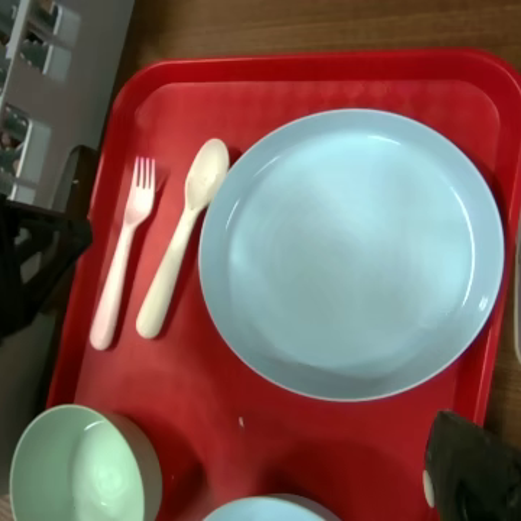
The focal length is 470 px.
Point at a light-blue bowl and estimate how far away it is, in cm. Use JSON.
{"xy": [352, 246], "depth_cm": 30.2}
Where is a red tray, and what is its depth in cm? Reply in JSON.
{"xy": [249, 440], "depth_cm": 31.9}
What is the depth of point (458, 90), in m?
0.296
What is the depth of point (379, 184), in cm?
30.0
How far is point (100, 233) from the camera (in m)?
0.392
